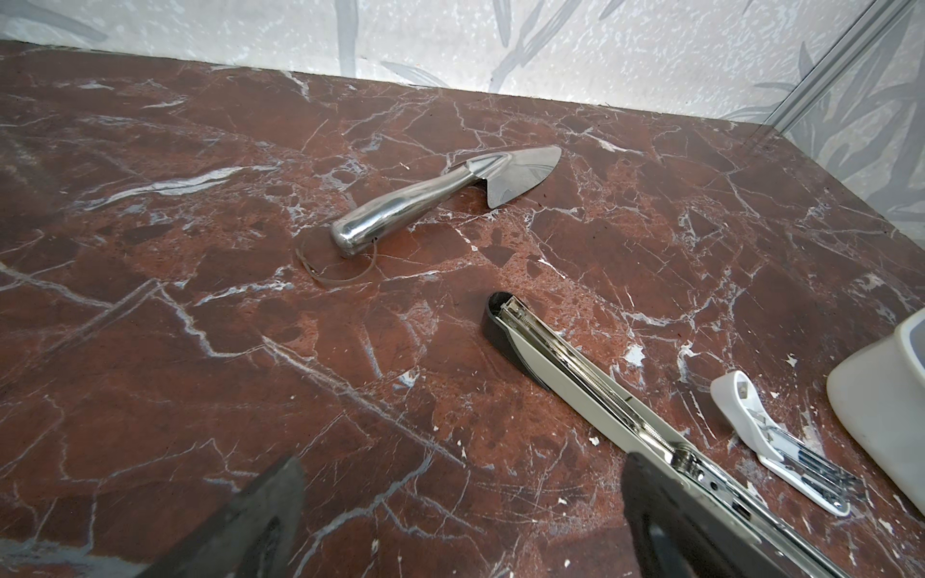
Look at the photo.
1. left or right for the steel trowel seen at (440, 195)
left
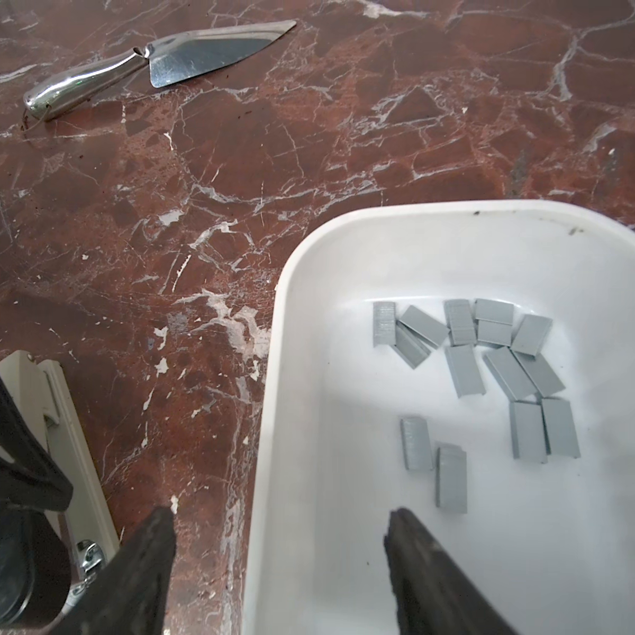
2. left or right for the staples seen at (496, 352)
right
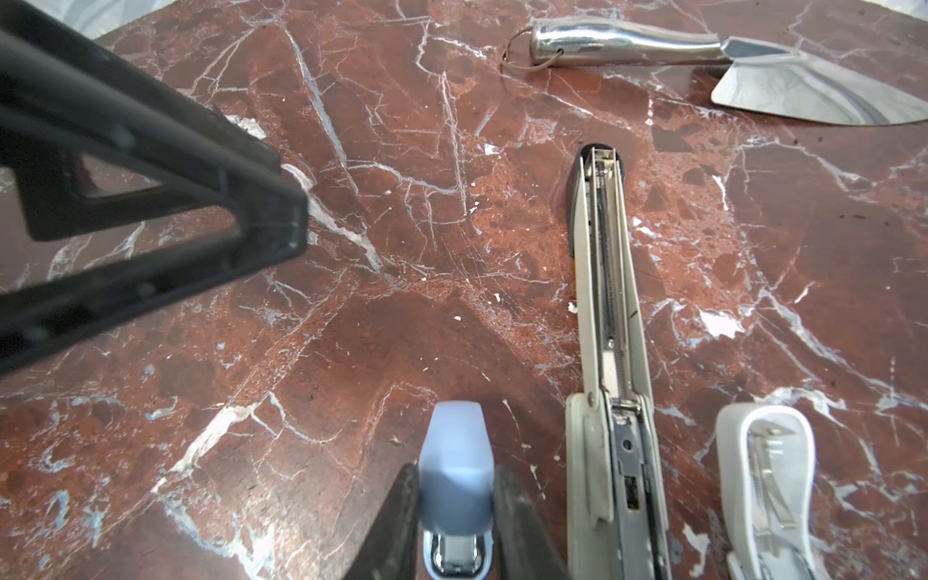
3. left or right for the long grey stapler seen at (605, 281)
right
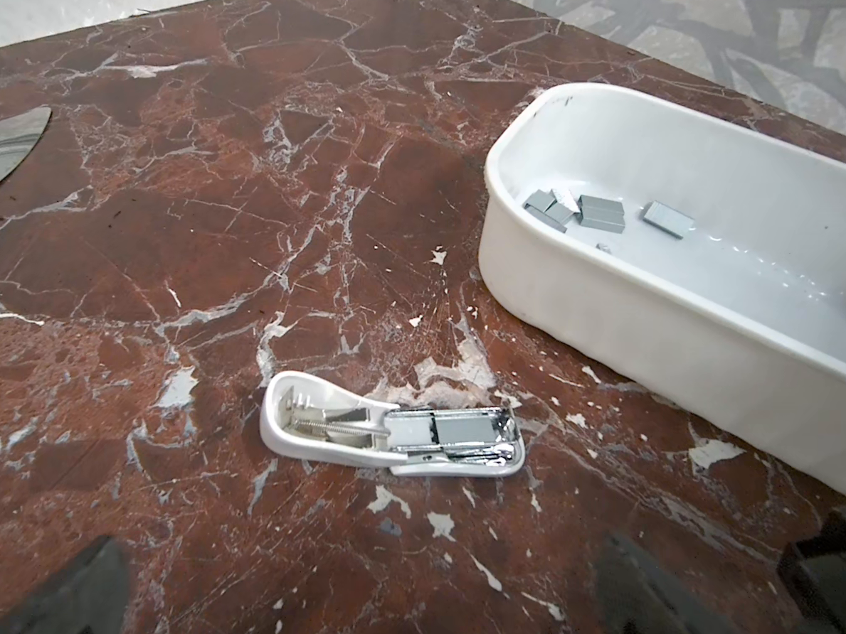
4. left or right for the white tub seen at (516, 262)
right
